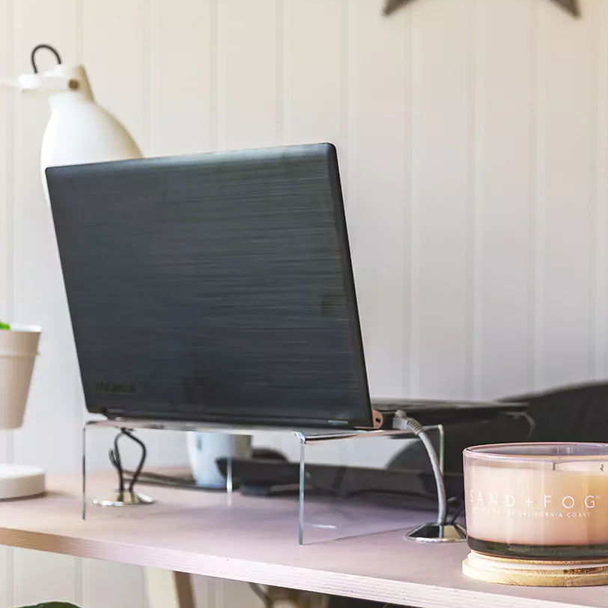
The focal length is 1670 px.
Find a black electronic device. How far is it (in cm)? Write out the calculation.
Pixel: (221, 290)
Opposite edges: (49, 192), (515, 409)
Size in pixels = sqrt((515 - 49)^2 + (409 - 192)^2) = 514 px
Physical size: about 49.3 cm
Distance = focal length * physical size / size in pixels = 1670 * 49.3 / 514 = 160.2 cm
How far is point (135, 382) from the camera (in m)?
1.710
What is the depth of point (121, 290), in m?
1.676
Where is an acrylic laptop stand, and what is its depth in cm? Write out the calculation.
Pixel: (305, 440)
Opposite edges: (81, 440), (463, 531)
Size in pixels = sqrt((463 - 81)^2 + (531 - 440)^2) = 393 px
Physical size: about 37.3 cm
Distance = focal length * physical size / size in pixels = 1670 * 37.3 / 393 = 158.5 cm
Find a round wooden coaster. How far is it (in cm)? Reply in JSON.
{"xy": [554, 571], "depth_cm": 131.9}
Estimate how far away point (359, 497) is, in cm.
174.8
